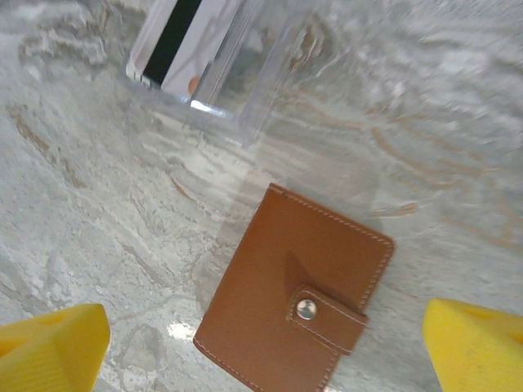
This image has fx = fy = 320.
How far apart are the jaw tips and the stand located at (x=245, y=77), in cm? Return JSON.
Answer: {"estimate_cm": 17.0}
